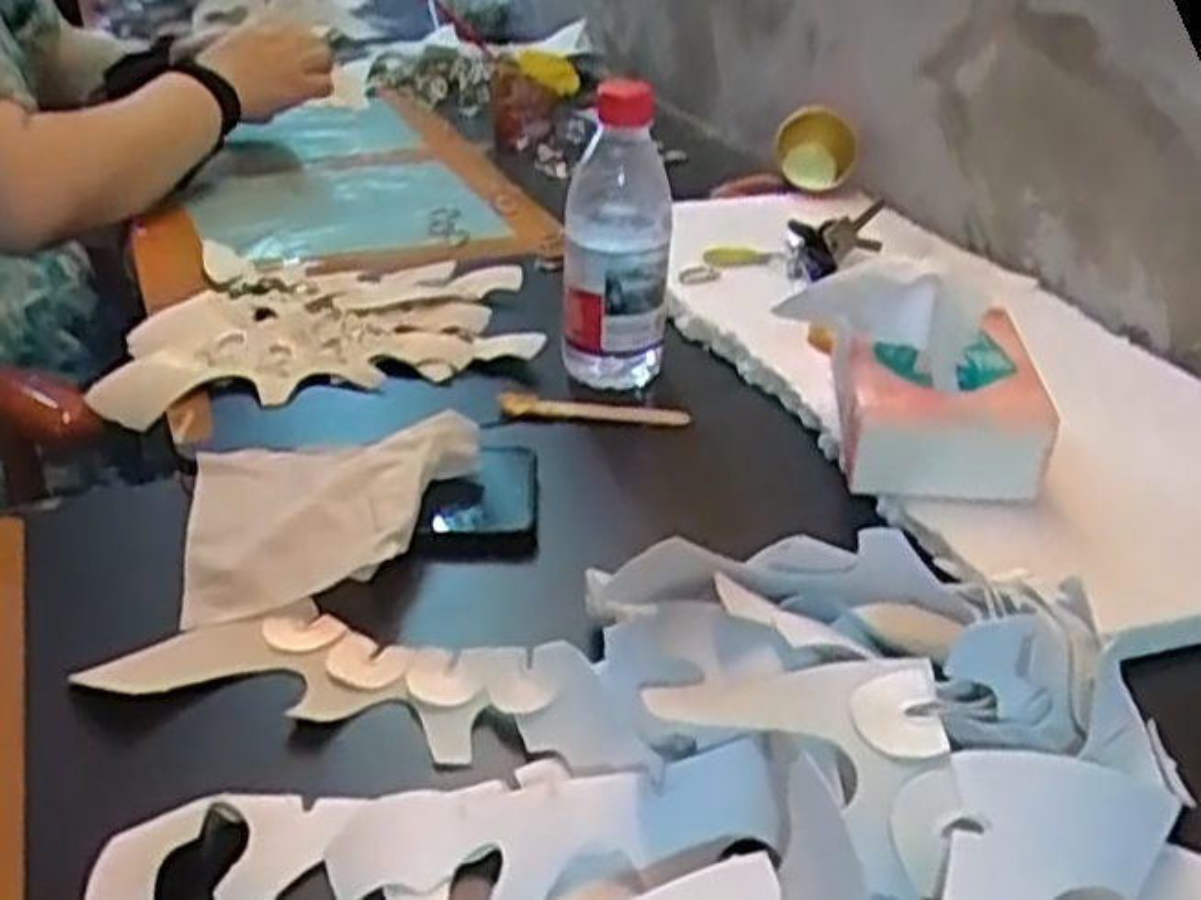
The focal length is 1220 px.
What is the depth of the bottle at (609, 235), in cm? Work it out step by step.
Edge pixels: (621, 78), (615, 392)
Physical size: about 18.5 cm
Size in the image = sqrt((621 - 615)^2 + (392 - 78)^2) = 314 px
Depth = focal length * physical size / size in the image = 1220 * 18.5 / 314 = 71.9 cm
